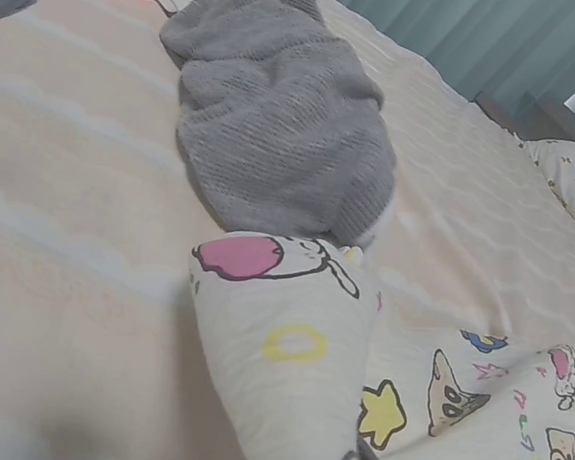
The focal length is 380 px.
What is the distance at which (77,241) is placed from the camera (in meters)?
0.14

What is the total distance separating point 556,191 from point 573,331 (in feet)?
2.85

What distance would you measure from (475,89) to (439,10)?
0.41 meters

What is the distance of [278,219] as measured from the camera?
18.9 centimetres

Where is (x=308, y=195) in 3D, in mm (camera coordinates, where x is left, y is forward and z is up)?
(-10, 187, 17)

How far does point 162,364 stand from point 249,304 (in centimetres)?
7.2

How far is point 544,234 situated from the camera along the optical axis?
0.58 meters

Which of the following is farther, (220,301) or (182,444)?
(182,444)

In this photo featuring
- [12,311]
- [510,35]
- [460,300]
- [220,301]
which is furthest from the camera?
[510,35]

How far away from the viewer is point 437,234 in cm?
30.6

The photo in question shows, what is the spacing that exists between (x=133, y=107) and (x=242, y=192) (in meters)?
0.09

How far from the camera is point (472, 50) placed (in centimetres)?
139.3

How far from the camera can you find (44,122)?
17.2cm

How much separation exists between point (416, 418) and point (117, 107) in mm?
215

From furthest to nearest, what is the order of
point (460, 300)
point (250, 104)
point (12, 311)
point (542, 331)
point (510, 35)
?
point (510, 35) → point (542, 331) → point (460, 300) → point (250, 104) → point (12, 311)

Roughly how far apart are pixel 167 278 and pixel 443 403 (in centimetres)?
11.7

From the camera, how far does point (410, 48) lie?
4.578ft

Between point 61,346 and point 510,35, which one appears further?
point 510,35

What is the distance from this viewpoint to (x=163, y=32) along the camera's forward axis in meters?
0.29

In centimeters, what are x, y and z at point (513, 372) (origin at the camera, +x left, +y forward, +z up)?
(-9.7, 14.3, -6.2)

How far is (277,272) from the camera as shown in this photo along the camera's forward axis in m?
0.08

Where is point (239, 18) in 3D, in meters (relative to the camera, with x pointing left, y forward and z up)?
(0.035, 0.253, 0.149)

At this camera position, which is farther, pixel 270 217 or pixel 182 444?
pixel 270 217
